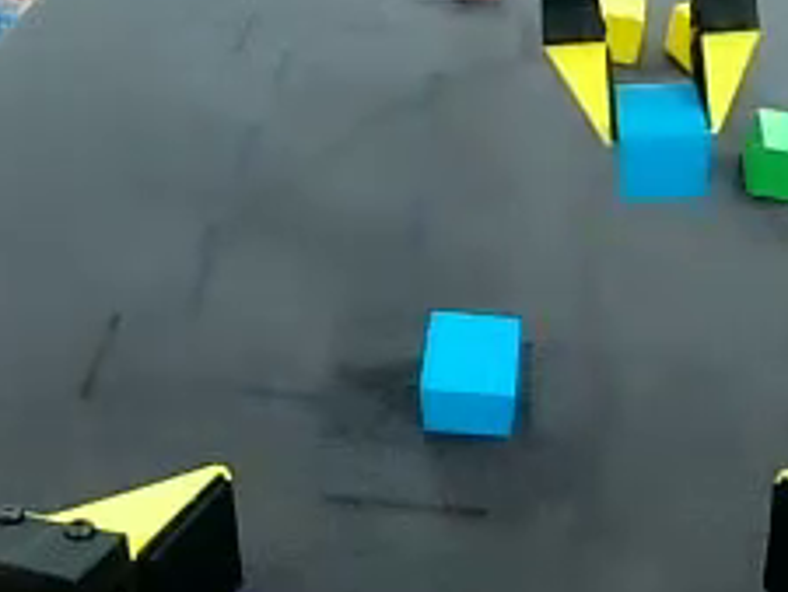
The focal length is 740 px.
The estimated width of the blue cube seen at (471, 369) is 3.1 cm.
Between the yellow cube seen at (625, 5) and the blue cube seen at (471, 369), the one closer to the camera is the blue cube.
